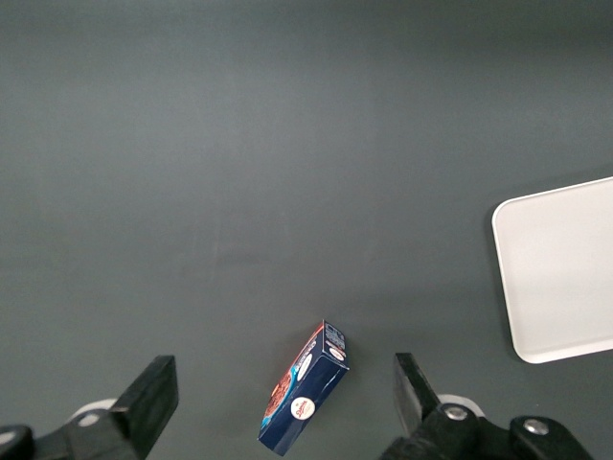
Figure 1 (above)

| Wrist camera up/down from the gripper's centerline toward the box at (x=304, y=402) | down |
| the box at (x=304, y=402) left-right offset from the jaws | 8mm right |
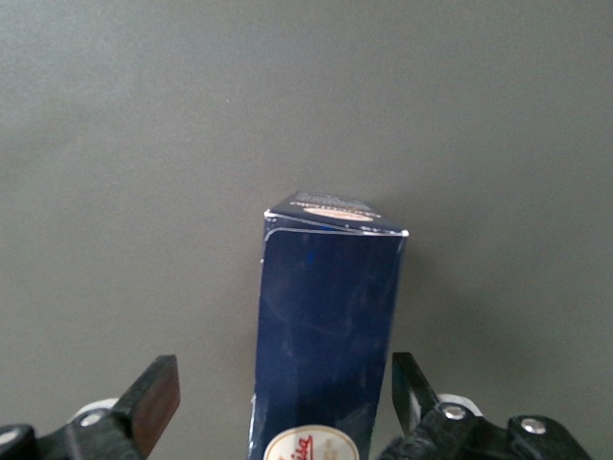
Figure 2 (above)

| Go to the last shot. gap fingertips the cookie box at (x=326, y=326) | 69mm |
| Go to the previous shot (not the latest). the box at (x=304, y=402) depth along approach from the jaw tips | 282mm |
